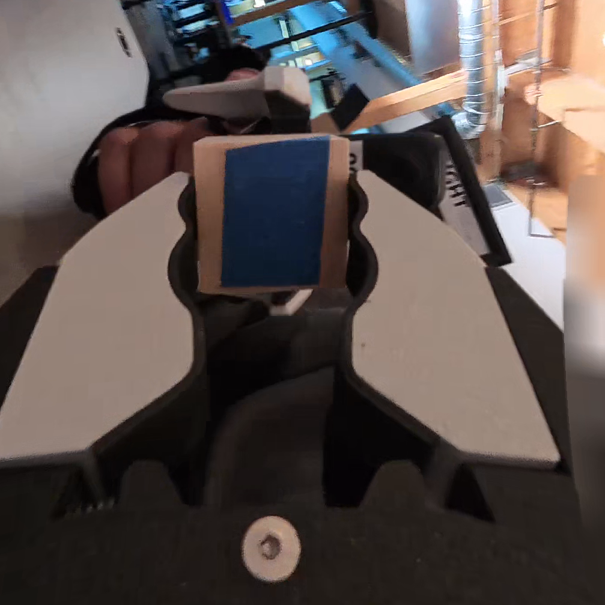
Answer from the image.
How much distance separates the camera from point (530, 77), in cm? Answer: About 406.0 cm.
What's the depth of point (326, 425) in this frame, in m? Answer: Estimated at 0.386 m.
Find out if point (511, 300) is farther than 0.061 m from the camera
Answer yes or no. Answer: Yes.
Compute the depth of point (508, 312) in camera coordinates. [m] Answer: Roughly 0.086 m.
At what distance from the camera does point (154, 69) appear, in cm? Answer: Its depth is about 395.7 cm.
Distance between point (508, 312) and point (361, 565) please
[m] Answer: They're about 0.050 m apart.
